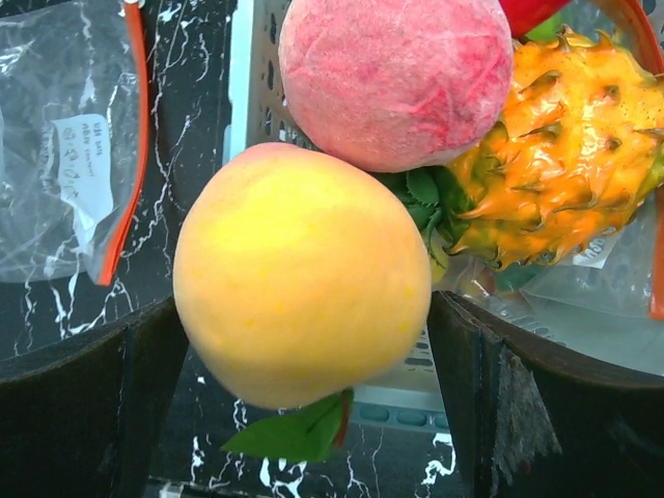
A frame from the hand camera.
1. yellow fruit visible?
Yep
2. Give an estimate of the distance between the spot at pixel 368,353 and the spot at pixel 232,134. Measure in meters.
Around 0.112 m
